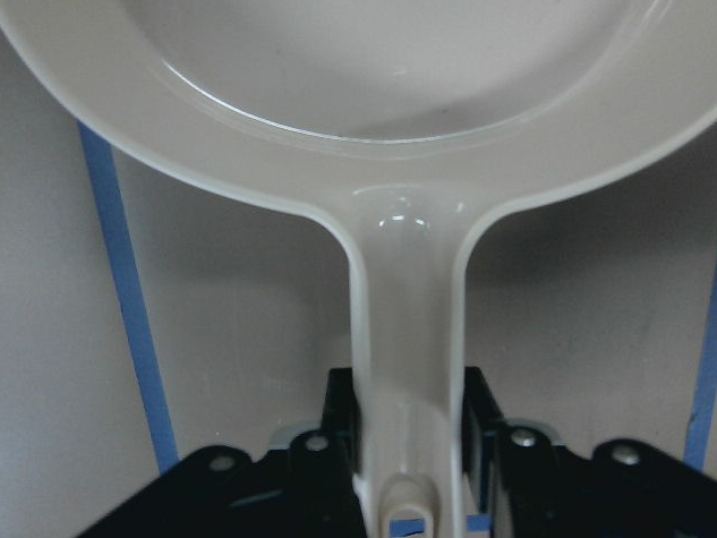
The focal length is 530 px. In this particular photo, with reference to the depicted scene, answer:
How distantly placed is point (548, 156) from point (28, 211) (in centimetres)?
18.8

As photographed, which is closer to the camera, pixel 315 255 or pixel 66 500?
pixel 315 255

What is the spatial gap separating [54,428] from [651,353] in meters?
0.26

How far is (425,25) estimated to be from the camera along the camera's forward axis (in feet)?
0.59

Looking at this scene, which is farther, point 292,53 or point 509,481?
point 292,53

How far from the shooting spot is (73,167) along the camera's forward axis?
197 mm

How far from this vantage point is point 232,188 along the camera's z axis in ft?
0.46

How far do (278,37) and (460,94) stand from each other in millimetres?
66

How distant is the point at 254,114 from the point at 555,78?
0.11m

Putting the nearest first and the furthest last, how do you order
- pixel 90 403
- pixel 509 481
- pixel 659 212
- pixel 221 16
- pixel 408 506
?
pixel 509 481, pixel 408 506, pixel 221 16, pixel 659 212, pixel 90 403

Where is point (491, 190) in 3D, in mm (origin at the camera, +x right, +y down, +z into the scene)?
(37, -22, 146)

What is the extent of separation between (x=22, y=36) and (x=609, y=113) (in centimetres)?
16.6

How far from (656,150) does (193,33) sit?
14.7 cm

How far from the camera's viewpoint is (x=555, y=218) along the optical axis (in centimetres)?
20.5

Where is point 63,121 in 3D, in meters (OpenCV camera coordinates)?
(-0.106, -0.053, 0.192)

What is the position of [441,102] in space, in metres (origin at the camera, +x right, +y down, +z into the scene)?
(0.029, -0.059, 0.188)

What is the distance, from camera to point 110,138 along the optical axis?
0.13 m

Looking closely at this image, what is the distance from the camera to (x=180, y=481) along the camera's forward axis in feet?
0.31

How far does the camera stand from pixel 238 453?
0.337ft

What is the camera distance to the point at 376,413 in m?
0.15

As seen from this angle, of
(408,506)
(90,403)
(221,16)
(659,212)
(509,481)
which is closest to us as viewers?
(509,481)

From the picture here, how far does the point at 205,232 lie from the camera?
0.21m

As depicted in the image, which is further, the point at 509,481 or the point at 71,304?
the point at 71,304
